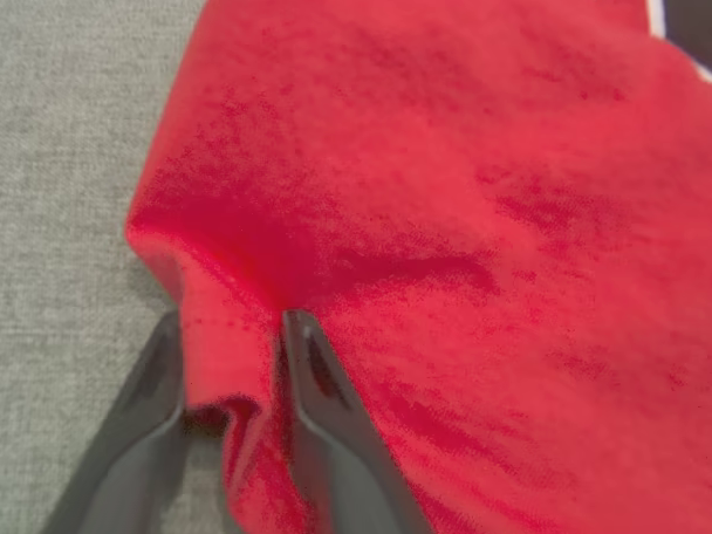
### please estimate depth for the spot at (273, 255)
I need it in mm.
around 99 millimeters

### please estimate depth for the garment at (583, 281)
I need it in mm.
around 114 millimeters

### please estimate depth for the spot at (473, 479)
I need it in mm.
around 90 millimeters

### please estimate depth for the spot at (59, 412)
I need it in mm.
around 80 millimeters

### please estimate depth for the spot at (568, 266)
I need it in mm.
around 115 millimeters

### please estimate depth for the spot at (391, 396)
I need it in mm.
around 94 millimeters

